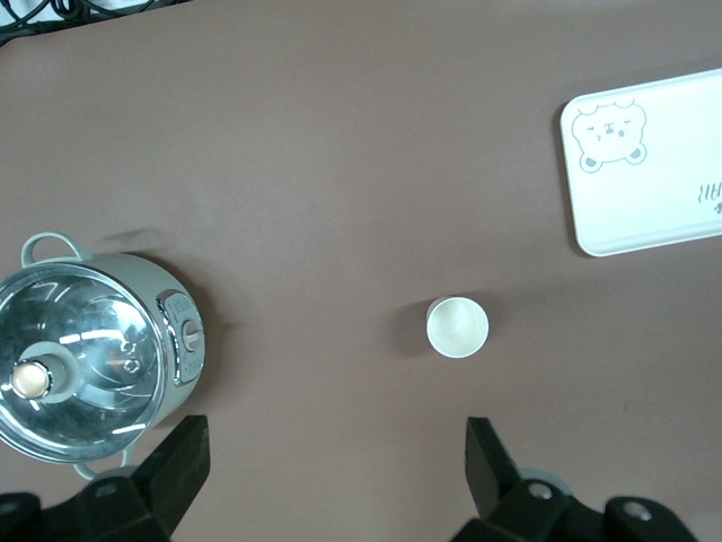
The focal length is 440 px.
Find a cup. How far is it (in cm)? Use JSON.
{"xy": [457, 324], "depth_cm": 55.9}
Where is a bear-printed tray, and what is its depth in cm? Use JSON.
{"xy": [643, 143], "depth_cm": 60.1}
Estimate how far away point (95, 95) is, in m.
0.612
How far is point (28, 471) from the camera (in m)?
0.665
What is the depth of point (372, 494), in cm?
65.8
